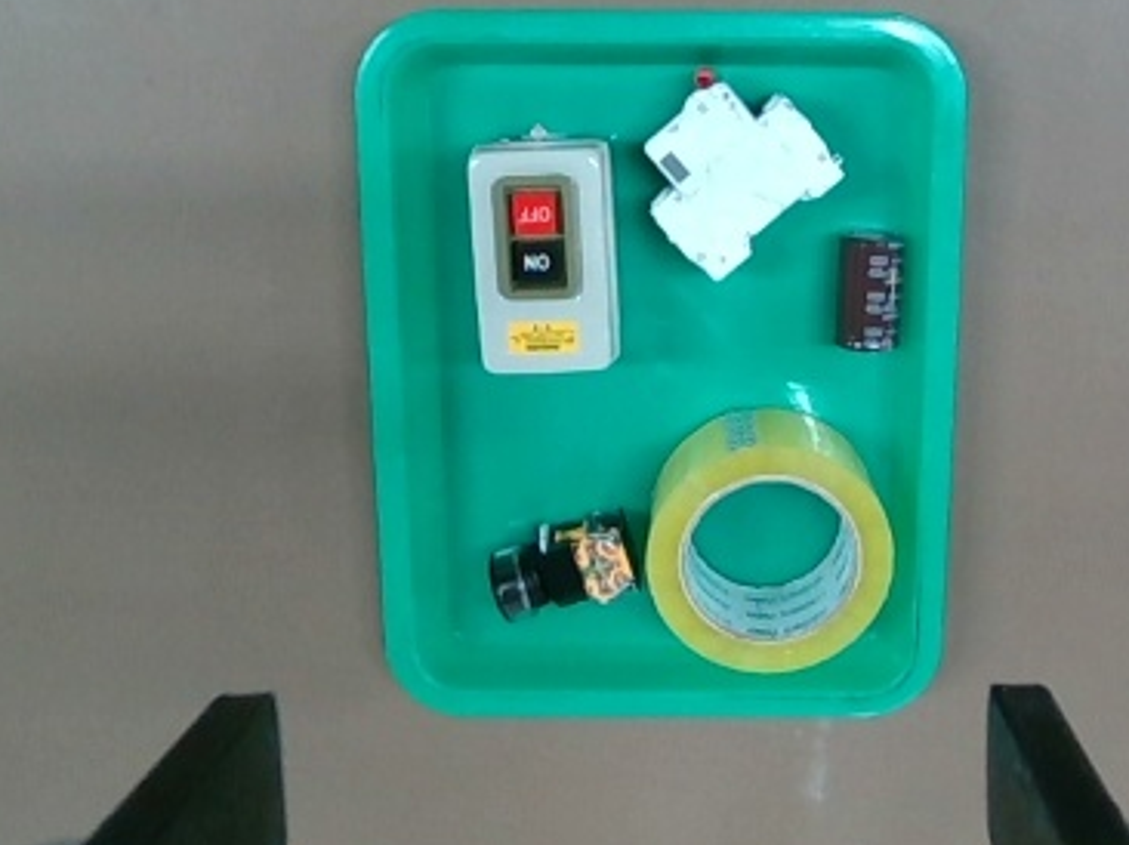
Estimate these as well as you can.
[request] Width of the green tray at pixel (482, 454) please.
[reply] My estimate is 26.1 cm.
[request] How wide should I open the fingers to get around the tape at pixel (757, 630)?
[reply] Looks like 10.7 cm.
